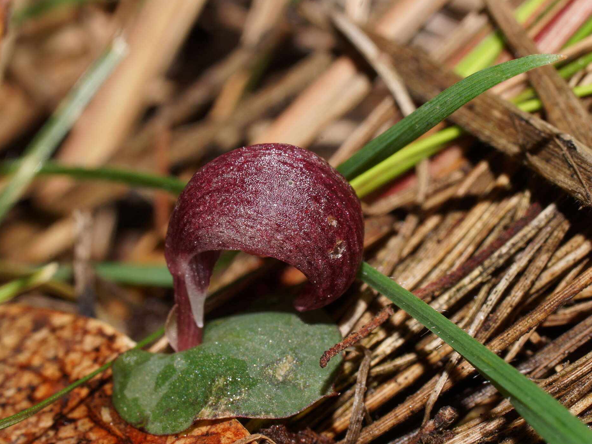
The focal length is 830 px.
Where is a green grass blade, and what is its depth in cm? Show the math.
Location: (437, 111)
Edge pixels: (339, 170), (557, 54)
Apparent span = √((557 − 339)² + (170 − 54)²) = 247 px
Real span ≈ 2.0 cm
Depth = focal length × real span ÷ apparent span = 830 × 2.0 ÷ 247 = 6.7 cm
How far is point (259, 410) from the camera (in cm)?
6.6
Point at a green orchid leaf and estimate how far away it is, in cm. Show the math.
Location: (229, 373)
Edge pixels: (112, 401), (340, 338)
Apparent span = √((340 − 112)² + (401 − 338)²) = 237 px
Real span ≈ 2.0 cm
Depth = focal length × real span ÷ apparent span = 830 × 2.0 ÷ 237 = 7.0 cm
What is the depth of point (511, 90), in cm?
8.5
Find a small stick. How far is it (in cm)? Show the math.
Location: (435, 284)
Edge pixels: (319, 362), (541, 209)
Apparent span = √((541 − 319)² + (362 − 209)²) = 270 px
Real span ≈ 2.4 cm
Depth = focal length × real span ÷ apparent span = 830 × 2.4 ÷ 270 = 7.4 cm
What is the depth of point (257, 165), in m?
0.065
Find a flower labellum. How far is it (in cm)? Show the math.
Location: (262, 226)
Edge pixels: (166, 259), (355, 195)
Apparent span = √((355 − 166)² + (259 − 195)²) = 200 px
Real span ≈ 1.6 cm
Depth = focal length × real span ÷ apparent span = 830 × 1.6 ÷ 200 = 6.6 cm
